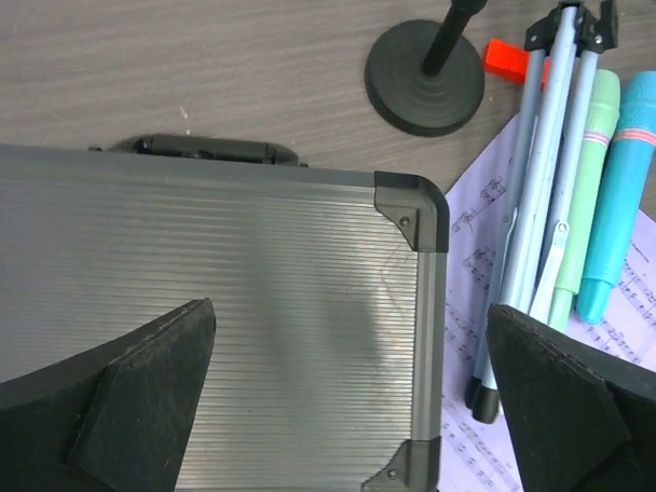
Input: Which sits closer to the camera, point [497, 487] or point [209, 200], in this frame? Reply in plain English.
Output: Point [209, 200] is the nearer one.
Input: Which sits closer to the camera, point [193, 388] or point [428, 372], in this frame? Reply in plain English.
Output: Point [193, 388] is the nearer one.
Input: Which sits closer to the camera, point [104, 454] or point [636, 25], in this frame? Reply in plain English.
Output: Point [104, 454] is the nearer one.
